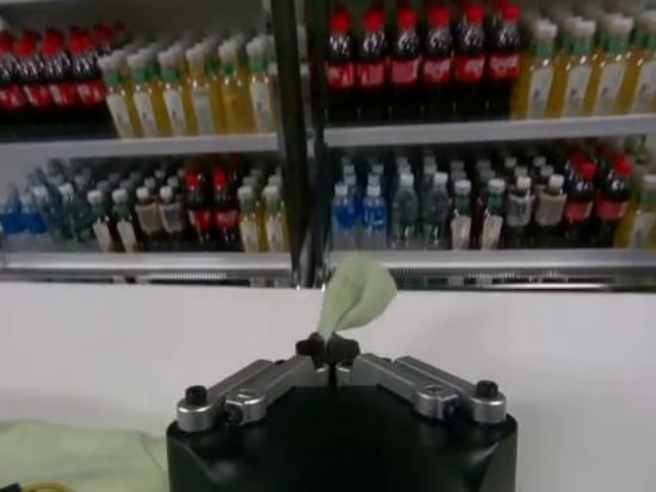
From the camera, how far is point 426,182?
1110 millimetres

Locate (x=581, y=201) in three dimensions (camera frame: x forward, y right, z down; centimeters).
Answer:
(106.4, 60.2, -10.6)

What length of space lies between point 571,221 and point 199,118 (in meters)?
0.940

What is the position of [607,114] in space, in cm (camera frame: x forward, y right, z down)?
(98.9, 61.5, -29.0)

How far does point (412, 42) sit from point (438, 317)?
795 millimetres

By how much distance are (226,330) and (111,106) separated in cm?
94.6

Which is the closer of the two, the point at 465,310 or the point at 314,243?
the point at 465,310

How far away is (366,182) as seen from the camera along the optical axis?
1.203 metres

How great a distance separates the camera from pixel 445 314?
0.363m

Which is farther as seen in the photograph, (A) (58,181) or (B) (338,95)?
(A) (58,181)

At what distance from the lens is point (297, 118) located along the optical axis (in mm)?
961

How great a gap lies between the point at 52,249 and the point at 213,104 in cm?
68.3

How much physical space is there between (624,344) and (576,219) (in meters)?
0.861

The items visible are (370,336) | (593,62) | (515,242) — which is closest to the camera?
(370,336)

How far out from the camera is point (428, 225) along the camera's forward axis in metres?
1.144

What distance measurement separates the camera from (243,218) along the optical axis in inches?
46.67

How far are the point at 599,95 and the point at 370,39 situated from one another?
0.510m

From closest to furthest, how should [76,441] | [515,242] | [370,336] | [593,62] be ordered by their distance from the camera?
[76,441], [370,336], [593,62], [515,242]

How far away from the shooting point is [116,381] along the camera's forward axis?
319mm

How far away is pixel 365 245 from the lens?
1.181m

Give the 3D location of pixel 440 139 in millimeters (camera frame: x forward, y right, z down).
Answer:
(1018, 255, -241)

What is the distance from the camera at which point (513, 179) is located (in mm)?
1116
